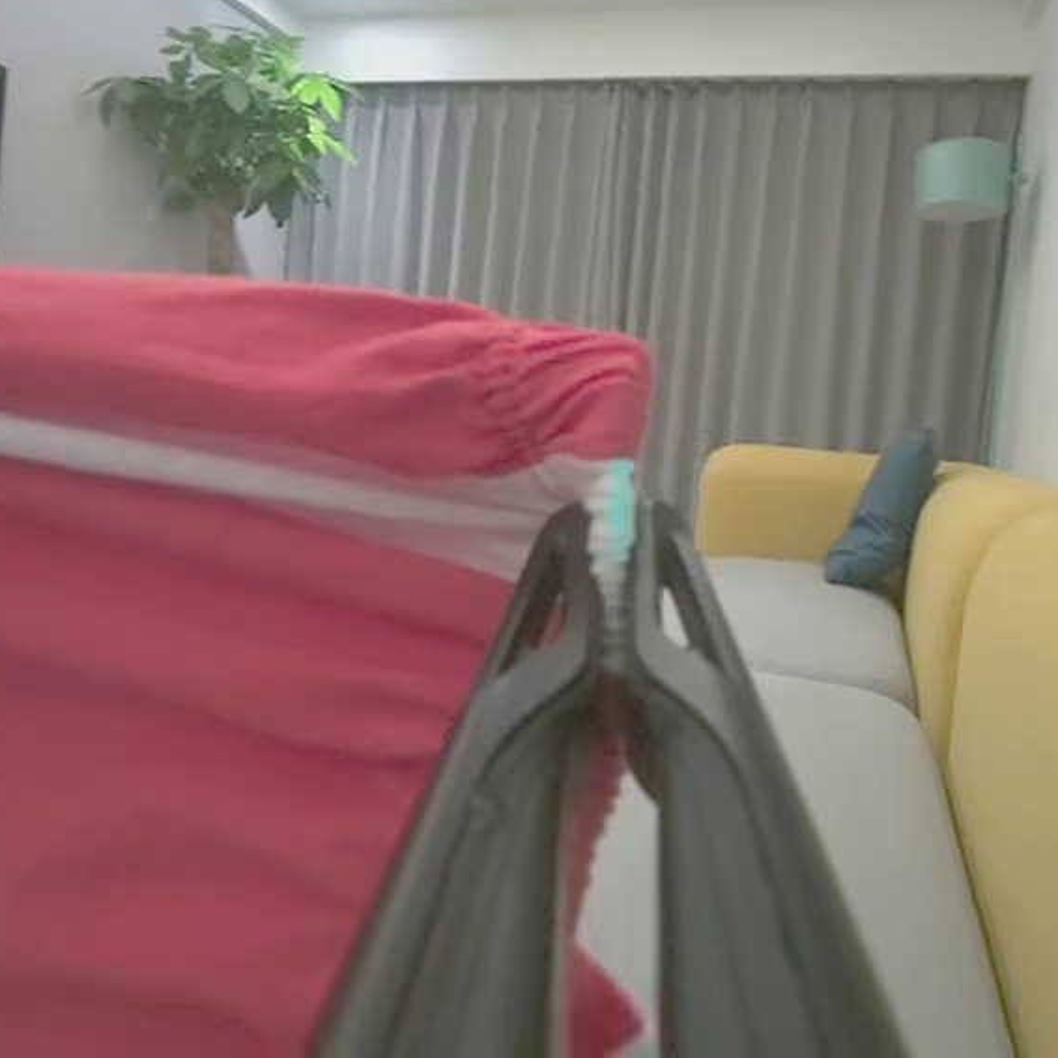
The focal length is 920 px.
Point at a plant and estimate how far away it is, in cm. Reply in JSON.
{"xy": [234, 116], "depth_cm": 311.2}
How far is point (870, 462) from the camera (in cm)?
265.9
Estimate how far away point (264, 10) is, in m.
3.774
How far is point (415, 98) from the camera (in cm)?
394.5
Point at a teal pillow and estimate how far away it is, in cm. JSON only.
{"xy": [873, 546], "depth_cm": 223.7}
